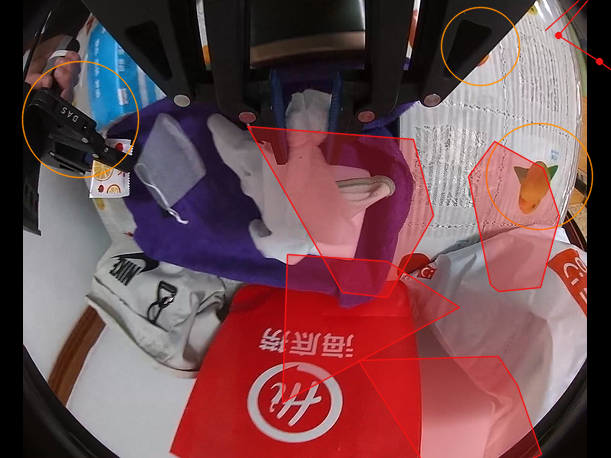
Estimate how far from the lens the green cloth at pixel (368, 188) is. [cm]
14.5 cm
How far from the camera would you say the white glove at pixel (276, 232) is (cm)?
17.8 cm
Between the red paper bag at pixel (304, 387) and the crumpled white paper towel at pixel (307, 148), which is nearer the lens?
the crumpled white paper towel
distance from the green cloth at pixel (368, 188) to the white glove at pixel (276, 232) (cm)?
8.3 cm
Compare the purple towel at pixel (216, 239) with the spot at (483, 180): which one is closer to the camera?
the spot at (483, 180)
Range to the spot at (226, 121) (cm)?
15.9 cm
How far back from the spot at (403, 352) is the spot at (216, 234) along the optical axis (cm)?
9.2 cm
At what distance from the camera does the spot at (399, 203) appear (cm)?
15.6 cm
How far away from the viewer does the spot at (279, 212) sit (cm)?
16.3 cm
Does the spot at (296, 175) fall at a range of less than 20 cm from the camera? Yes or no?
yes
